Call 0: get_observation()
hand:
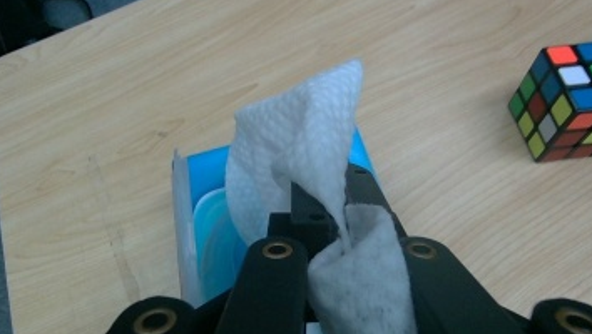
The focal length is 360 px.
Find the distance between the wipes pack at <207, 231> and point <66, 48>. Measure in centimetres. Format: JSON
{"result_cm": 32.9}
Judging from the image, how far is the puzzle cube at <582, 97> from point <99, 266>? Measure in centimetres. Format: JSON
{"result_cm": 33.2}
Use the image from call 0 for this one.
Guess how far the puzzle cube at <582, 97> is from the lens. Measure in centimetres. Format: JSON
{"result_cm": 21.7}
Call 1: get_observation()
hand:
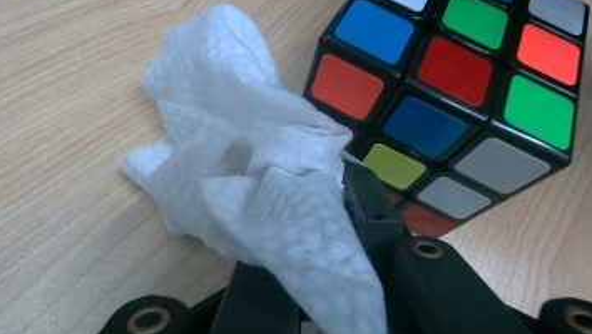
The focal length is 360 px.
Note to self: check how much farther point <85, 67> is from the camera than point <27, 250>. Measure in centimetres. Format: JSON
{"result_cm": 2.9}
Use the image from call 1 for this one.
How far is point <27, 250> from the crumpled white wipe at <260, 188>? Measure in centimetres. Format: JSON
{"result_cm": 7.2}
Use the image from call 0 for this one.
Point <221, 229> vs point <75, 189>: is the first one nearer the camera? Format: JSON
{"result": true}
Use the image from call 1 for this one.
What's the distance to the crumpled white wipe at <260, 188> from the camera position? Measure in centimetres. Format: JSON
{"result_cm": 7.5}
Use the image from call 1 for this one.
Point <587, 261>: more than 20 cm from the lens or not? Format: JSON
{"result": false}
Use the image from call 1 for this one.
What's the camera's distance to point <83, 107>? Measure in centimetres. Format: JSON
{"result_cm": 11.8}
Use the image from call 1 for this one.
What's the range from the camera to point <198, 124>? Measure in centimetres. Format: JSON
{"result_cm": 9.3}
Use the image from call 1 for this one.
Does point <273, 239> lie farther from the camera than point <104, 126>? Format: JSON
{"result": false}
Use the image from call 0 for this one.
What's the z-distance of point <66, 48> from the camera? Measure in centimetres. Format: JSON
{"result_cm": 38.4}
